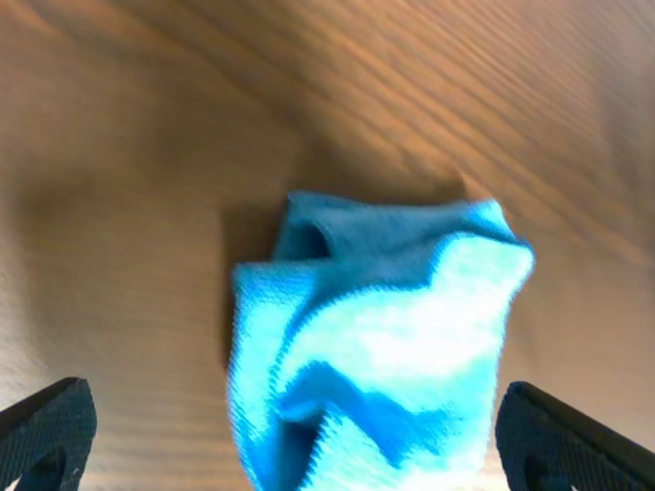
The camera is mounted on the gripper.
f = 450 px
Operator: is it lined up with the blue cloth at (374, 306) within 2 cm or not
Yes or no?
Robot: No.
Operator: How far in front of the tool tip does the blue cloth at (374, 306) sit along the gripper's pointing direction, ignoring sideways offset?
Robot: Roughly 7.5 cm ahead of the tips.
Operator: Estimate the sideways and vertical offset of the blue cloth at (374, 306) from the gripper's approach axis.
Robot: Shift 3.3 cm to the right and 2.5 cm down.
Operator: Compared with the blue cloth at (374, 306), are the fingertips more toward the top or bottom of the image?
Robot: The fingertips are nearer the bottom of the image than the blue cloth at (374, 306).
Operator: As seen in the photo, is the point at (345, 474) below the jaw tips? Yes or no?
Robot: Yes.
